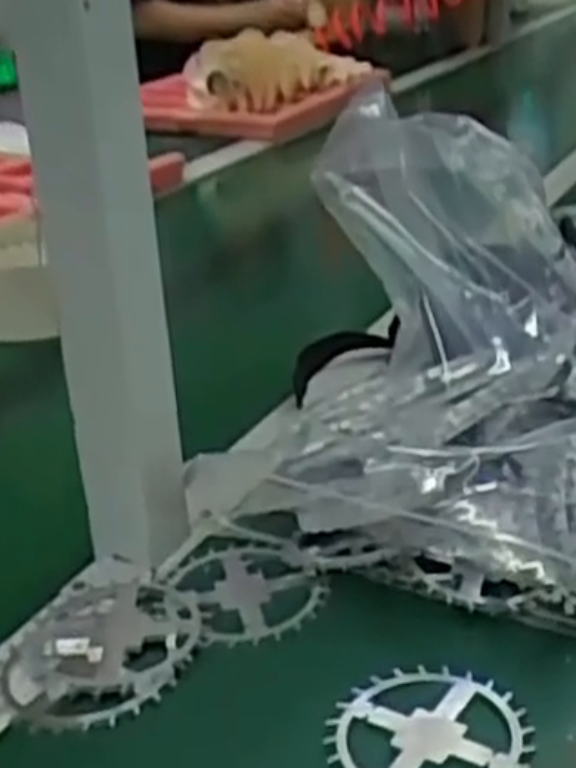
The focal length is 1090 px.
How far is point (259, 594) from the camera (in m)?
0.574
